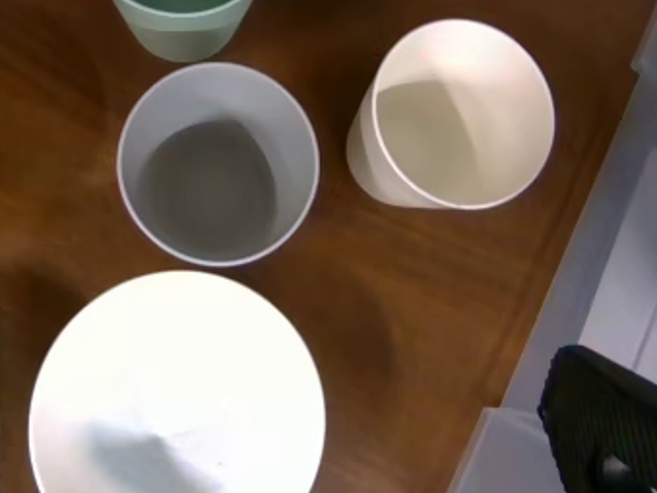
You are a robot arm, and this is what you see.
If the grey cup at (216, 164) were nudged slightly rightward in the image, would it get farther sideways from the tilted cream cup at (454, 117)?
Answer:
No
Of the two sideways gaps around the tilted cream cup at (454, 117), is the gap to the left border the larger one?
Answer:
Yes
